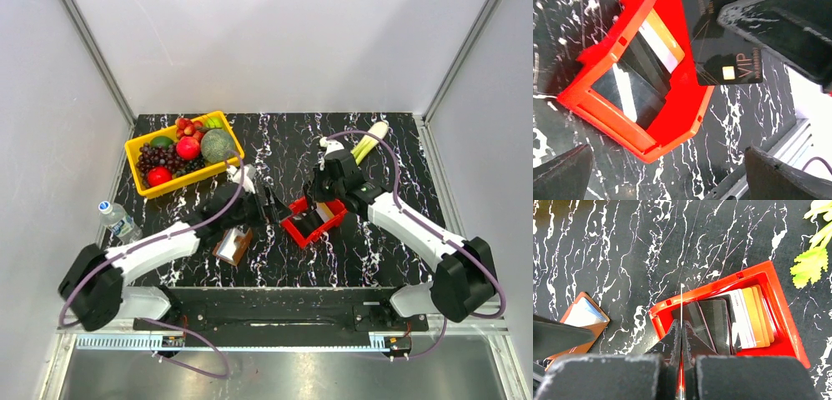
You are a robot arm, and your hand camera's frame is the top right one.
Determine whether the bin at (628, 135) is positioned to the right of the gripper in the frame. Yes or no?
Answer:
No
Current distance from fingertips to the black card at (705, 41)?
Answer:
That's about 9.8 centimeters.
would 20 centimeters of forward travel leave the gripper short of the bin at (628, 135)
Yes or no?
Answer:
No
